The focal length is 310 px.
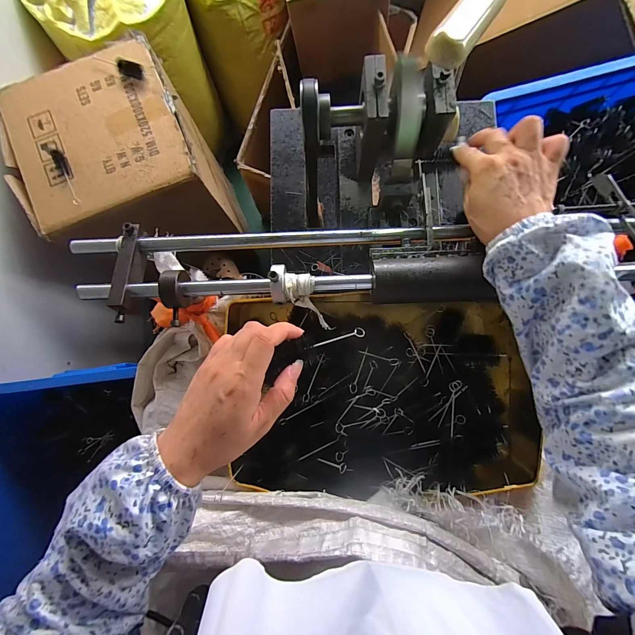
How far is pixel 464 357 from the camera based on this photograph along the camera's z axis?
1.198ft

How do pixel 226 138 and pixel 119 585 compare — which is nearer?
pixel 119 585

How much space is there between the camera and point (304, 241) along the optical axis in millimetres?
325

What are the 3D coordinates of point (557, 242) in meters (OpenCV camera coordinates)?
(0.183, -0.057, 0.239)

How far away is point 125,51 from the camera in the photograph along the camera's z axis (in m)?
0.56

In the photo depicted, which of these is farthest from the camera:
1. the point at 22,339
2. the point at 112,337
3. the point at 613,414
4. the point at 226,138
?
the point at 226,138

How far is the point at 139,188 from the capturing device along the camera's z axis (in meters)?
0.55

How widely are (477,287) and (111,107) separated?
2.217 feet

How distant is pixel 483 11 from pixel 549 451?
31.0cm

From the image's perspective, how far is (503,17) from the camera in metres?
0.67

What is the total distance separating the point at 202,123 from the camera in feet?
2.81

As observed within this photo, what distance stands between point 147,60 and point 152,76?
0.03m

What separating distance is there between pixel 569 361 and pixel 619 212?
19.1cm

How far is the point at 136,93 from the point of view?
0.56 meters

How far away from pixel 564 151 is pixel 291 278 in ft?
0.85

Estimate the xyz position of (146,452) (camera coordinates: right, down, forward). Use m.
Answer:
(-0.121, 0.096, 0.222)

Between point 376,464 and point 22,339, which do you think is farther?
point 22,339

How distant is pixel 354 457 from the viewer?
0.35 metres

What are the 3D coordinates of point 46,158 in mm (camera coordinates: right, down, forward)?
(-475, -280, 551)

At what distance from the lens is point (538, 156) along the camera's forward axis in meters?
0.27

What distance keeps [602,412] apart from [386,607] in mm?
185

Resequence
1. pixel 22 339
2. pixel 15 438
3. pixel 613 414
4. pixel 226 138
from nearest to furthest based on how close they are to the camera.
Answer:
1. pixel 613 414
2. pixel 15 438
3. pixel 22 339
4. pixel 226 138

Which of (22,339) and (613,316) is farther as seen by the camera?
(22,339)
